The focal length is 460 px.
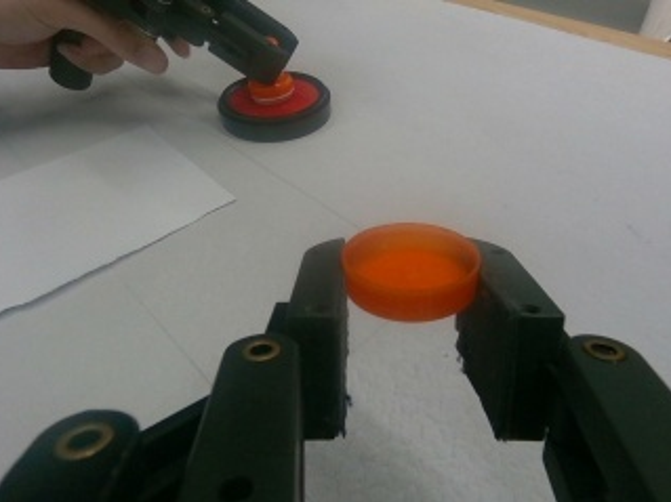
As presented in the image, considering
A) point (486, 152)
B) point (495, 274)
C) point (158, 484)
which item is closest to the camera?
point (158, 484)

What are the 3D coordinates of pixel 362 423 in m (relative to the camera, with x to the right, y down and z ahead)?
(0.009, 0.055, 0.145)

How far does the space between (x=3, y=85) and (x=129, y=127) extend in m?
0.130

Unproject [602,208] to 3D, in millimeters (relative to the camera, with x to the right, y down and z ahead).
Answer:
(128, -20, 211)

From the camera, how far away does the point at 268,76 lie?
263mm

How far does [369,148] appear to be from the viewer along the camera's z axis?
25.9cm

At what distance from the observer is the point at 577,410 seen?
61 millimetres

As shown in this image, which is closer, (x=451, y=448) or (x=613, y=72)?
(x=451, y=448)

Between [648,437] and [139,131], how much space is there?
0.976ft

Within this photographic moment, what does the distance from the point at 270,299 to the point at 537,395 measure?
0.414 feet

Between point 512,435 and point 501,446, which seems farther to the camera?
point 501,446

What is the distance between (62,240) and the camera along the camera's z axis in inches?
8.54

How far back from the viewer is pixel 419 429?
0.142 metres

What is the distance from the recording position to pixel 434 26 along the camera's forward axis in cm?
39.1

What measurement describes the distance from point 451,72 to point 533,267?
0.194 metres

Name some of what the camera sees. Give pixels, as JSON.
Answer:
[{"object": "shallow orange cap", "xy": [409, 269]}]

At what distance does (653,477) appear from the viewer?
4.5cm

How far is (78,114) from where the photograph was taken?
305 mm
